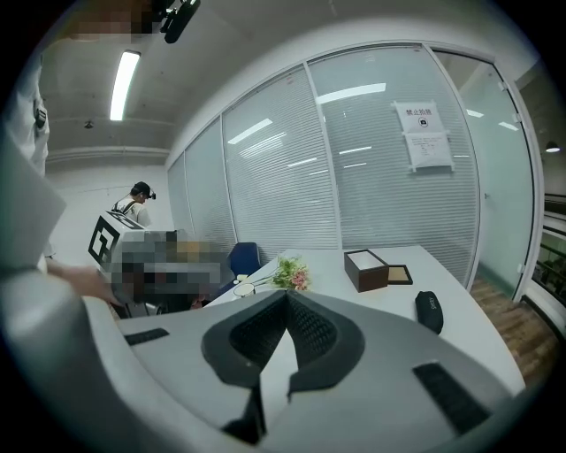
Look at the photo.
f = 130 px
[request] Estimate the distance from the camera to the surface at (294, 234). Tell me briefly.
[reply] It's 1.104 meters away.
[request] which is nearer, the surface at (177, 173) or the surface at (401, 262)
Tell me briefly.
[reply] Closer: the surface at (401, 262)
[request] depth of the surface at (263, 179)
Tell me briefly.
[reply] That's 1.154 meters.
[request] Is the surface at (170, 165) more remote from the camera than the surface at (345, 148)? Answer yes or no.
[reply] yes
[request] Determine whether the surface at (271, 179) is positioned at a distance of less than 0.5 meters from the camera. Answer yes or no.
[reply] no
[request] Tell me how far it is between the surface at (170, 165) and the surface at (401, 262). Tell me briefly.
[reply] Best guess: 3.718 meters.
